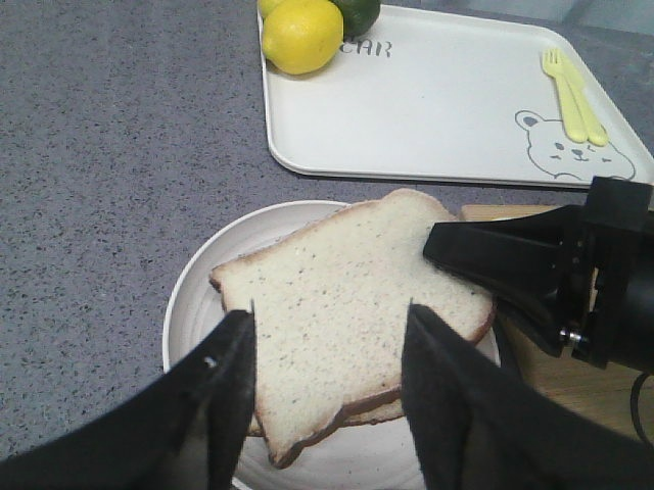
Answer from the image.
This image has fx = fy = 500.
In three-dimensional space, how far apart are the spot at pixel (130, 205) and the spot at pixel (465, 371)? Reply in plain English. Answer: The spot at pixel (130, 205) and the spot at pixel (465, 371) are 314mm apart.
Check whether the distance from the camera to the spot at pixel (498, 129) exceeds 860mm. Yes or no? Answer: no
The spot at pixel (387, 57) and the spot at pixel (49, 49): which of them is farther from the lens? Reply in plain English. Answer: Of the spot at pixel (387, 57) and the spot at pixel (49, 49), the one with the larger depth is the spot at pixel (387, 57).
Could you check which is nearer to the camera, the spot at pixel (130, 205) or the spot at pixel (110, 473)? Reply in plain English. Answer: Of the spot at pixel (110, 473) and the spot at pixel (130, 205), the one nearer the lens is the spot at pixel (110, 473).
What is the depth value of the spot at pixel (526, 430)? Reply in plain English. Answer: The distance between the lens and the spot at pixel (526, 430) is 69mm.
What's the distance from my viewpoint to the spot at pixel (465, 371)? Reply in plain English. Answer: The picture puts the spot at pixel (465, 371) at a depth of 87mm.
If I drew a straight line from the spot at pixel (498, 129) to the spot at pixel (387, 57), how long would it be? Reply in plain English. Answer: A straight line from the spot at pixel (498, 129) to the spot at pixel (387, 57) would be 139mm long.
